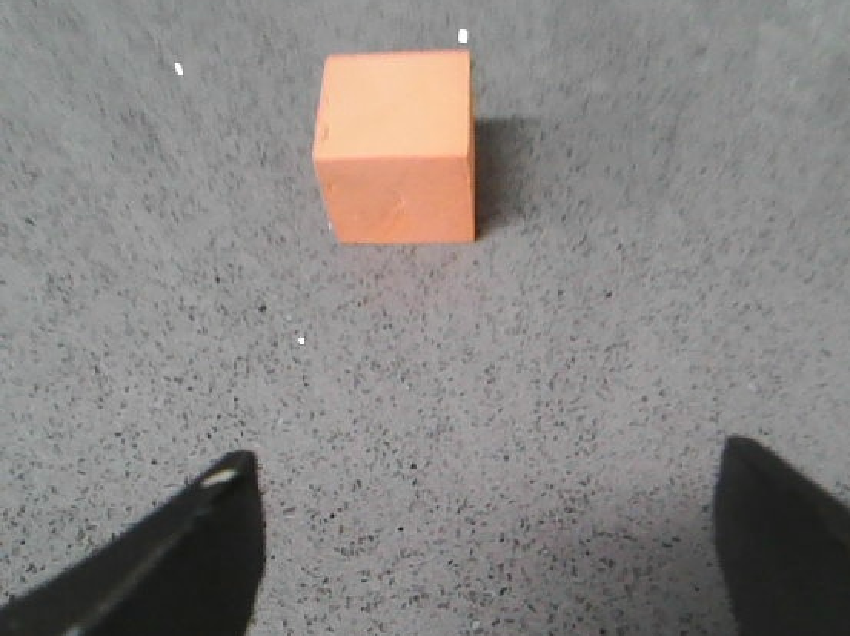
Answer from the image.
Q: do i go right to grab the orange cube?
A: nope
Q: Along the direction of approach, how far does the orange cube lie ahead of the tips? Tell me briefly.
A: Looks like 20.6 centimeters.
Q: by how far is the orange cube above or below the gripper axis in the wrist cam image
Tell me briefly.
A: 2.7 centimeters up.
